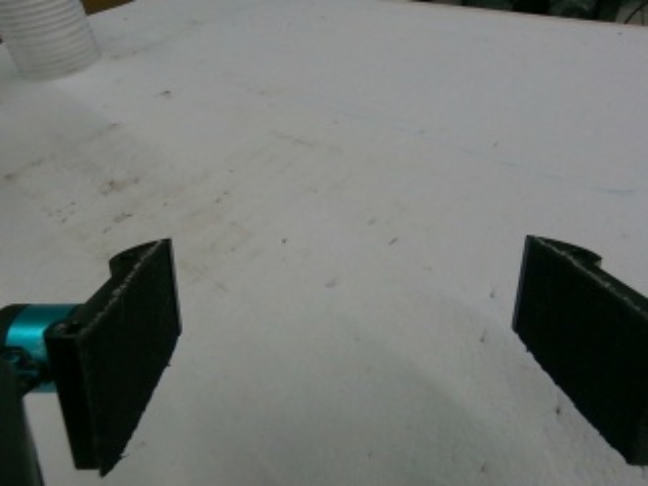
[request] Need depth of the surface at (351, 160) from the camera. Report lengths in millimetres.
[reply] 224
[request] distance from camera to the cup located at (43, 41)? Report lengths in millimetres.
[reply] 339
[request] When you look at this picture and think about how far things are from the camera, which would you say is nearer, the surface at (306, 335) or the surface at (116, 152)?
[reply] surface at (306, 335)
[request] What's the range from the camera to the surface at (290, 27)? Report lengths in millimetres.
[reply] 398
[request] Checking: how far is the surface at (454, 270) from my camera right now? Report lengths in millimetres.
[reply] 165
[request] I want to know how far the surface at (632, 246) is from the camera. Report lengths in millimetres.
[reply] 166
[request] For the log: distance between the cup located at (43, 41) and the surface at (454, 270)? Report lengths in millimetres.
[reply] 367
